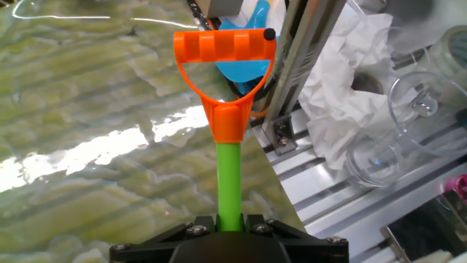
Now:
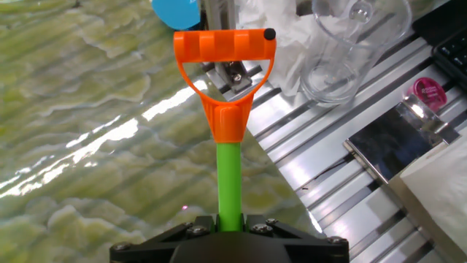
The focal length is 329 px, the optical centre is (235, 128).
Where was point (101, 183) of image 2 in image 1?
[133, 228]
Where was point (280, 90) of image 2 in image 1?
[324, 161]
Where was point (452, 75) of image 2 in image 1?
out of view
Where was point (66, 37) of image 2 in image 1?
[116, 65]
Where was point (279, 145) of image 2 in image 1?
[316, 219]
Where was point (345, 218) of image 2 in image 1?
out of view
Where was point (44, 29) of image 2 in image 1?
[95, 52]
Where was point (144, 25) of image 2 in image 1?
[198, 67]
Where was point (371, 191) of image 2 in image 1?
out of view
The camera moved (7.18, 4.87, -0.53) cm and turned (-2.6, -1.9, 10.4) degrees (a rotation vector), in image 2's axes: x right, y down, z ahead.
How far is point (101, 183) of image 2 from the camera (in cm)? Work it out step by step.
In image 1: (133, 228)
Lens distortion: small
Corrected for the turn = (133, 228) rotated by (2.6, 1.9, -10.4) degrees = (164, 227)
Disparity in x = 164 − 101 = 63 px
Pixels from centre = 164 − 235 = -71 px
Depth = (focal length × move right − pixels from centre × move ahead) ÷ disparity = (329 × 7.18 − (-71) × (-0.53)) ÷ 63 = (2362.22 − 37.63) ÷ 63 = 2324.59 ÷ 63 = 36.9 cm
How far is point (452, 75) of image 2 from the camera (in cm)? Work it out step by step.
In image 1: out of view, so can't triangulate
Depth by eye ≈ 41.9 cm
